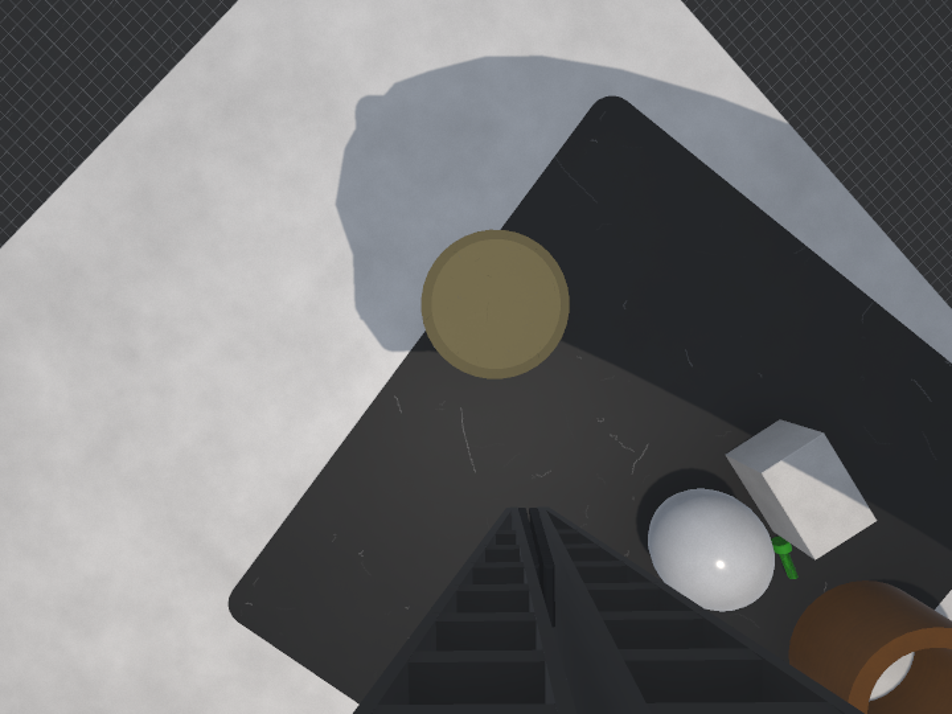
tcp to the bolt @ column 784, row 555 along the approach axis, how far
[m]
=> About 0.185 metres along the axis.
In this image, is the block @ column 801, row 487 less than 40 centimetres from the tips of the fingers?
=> Yes.
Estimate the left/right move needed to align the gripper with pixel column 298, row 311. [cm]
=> Roughly 12.9 centimetres to the left for pixel column 298, row 311.
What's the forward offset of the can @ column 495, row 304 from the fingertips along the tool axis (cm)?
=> Approx. 5.2 centimetres.
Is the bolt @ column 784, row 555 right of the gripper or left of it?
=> For the bolt @ column 784, row 555, it's right.
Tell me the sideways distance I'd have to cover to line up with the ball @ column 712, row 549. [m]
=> 0.111 metres to the right or so.
